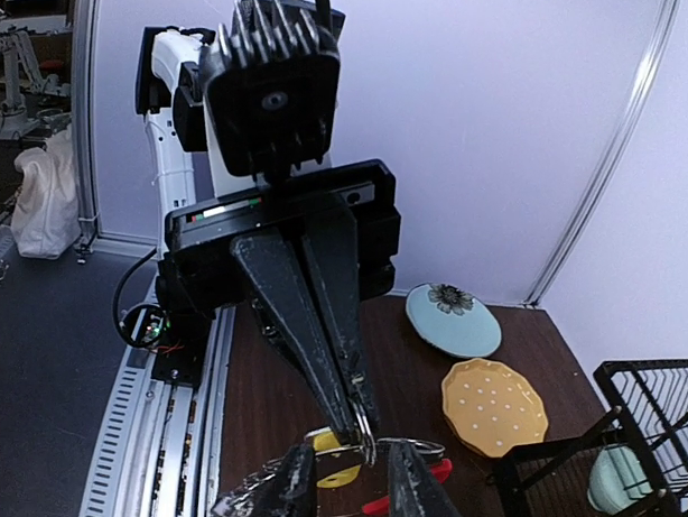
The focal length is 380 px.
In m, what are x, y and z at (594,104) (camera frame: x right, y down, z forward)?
(0.506, -0.310, 0.611)

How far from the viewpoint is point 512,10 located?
0.501 metres

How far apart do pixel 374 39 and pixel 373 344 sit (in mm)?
491

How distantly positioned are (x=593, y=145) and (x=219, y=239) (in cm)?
81.7

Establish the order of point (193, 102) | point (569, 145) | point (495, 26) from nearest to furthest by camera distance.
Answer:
point (193, 102)
point (495, 26)
point (569, 145)

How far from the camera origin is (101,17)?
1.406ft

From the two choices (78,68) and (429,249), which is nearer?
(78,68)

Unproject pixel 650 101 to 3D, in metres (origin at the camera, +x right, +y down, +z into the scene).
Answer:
(0.641, -0.327, 0.568)

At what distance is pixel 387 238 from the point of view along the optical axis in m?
0.174

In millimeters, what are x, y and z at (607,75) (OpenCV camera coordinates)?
(528, -365, 573)

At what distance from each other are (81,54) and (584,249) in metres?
1.052

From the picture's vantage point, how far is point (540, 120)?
62.8cm

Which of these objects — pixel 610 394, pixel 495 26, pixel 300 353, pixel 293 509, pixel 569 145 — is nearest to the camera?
pixel 293 509

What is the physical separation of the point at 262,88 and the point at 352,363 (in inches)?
3.38

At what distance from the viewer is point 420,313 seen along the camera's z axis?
0.690m

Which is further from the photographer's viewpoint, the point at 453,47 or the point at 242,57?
the point at 453,47

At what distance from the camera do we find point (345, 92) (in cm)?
57.2

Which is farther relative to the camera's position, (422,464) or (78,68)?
(78,68)

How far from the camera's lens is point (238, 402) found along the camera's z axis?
0.469 metres

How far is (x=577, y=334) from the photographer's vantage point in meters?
0.727

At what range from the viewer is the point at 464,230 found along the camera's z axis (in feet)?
2.465

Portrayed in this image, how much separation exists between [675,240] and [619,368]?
416 mm

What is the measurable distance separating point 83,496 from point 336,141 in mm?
628
